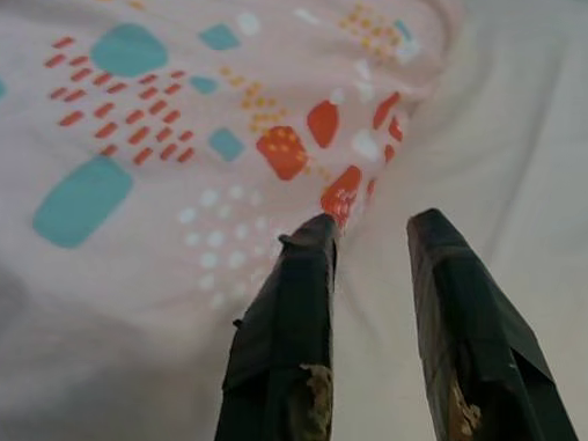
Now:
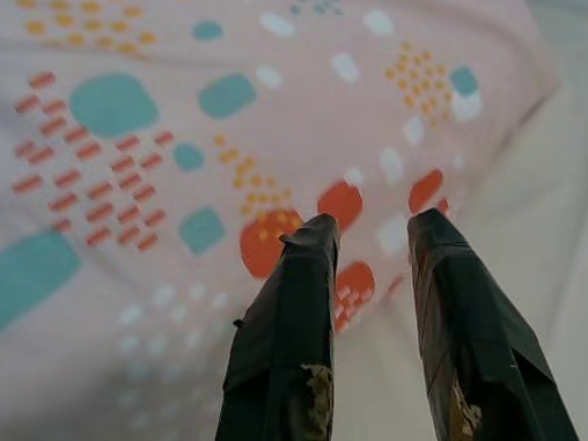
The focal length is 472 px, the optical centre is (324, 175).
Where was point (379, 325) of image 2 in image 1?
hidden
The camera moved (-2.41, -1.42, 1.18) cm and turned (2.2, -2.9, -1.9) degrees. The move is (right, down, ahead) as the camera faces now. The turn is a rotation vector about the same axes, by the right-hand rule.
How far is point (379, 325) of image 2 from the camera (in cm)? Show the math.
In image 1: hidden, so can't triangulate
Depth ≈ 28.3 cm
